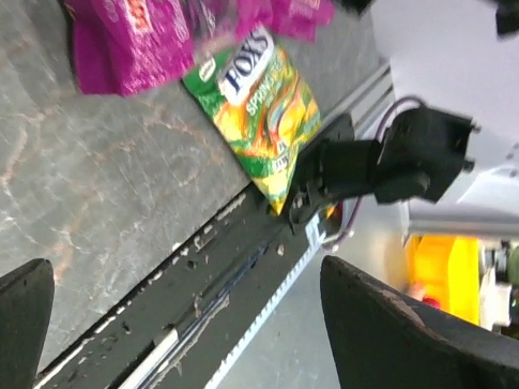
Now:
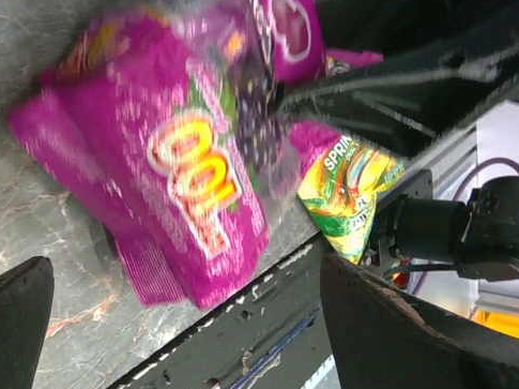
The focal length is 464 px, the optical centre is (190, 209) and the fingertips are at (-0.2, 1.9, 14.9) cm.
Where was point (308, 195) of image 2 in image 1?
[233, 136]
